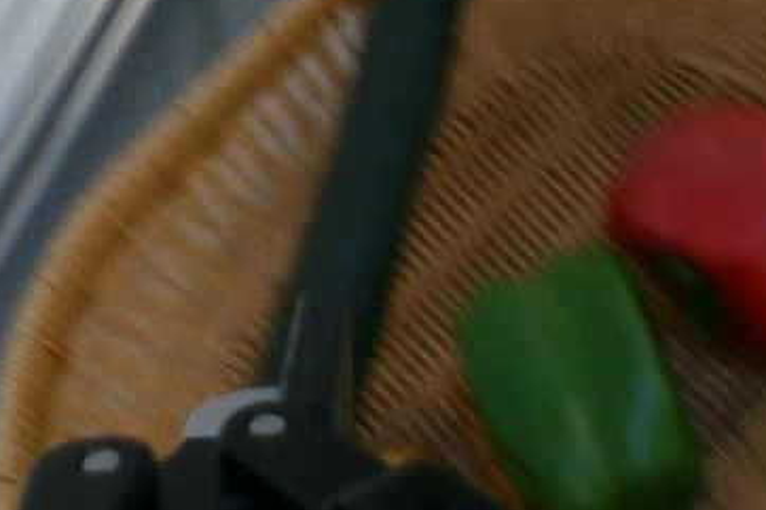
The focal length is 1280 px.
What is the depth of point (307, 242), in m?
0.477
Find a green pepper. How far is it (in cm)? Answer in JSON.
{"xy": [580, 390], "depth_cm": 40.7}
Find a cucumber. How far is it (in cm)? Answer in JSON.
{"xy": [390, 104], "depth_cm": 47.9}
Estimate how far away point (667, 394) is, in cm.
40.5
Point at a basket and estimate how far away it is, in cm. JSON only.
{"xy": [202, 233], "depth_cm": 51.0}
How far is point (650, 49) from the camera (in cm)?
52.1
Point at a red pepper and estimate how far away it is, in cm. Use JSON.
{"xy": [741, 219], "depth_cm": 42.0}
